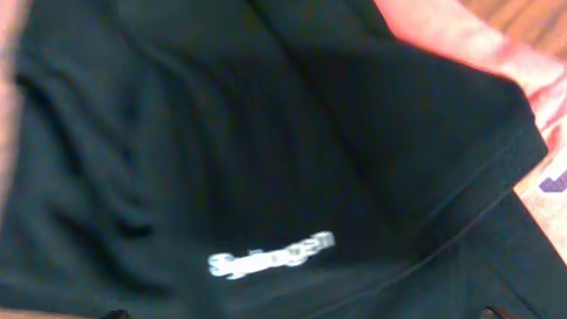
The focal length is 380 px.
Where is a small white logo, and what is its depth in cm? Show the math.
Position in the image: (231, 266)
Opposite edges: (210, 270), (334, 243)
Size in pixels = sqrt((334 - 210)^2 + (270 - 243)^2) = 127 px
True size ≈ 6.0 cm
Depth = focal length * true size / size in pixels = 380 * 6.0 / 127 = 18.0 cm
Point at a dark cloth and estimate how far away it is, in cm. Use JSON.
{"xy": [241, 126], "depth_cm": 19.4}
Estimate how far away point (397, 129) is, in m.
0.182
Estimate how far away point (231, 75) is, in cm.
19.9
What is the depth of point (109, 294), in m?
0.199
